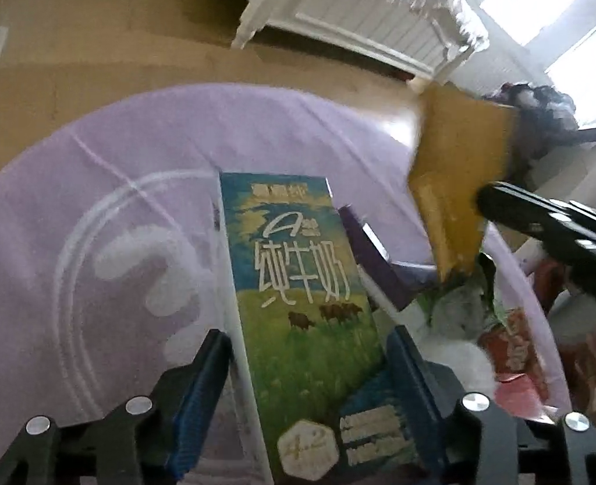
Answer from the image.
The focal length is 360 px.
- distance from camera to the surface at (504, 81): 285 centimetres
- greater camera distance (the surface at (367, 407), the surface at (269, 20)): The surface at (269, 20)
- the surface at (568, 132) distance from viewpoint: 213 centimetres
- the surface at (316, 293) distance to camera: 12 centimetres
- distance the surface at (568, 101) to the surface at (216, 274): 330 centimetres
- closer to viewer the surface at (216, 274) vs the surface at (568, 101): The surface at (216, 274)
